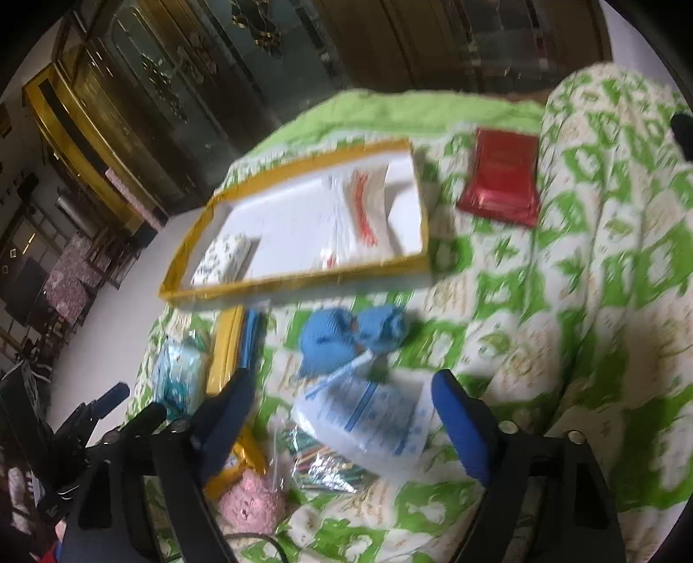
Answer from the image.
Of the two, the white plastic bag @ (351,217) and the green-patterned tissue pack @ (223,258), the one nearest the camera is the white plastic bag.
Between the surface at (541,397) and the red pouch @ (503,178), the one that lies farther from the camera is the red pouch @ (503,178).
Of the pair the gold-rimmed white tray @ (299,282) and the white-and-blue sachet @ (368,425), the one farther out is the gold-rimmed white tray.
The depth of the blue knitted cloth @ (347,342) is 16.8 centimetres.
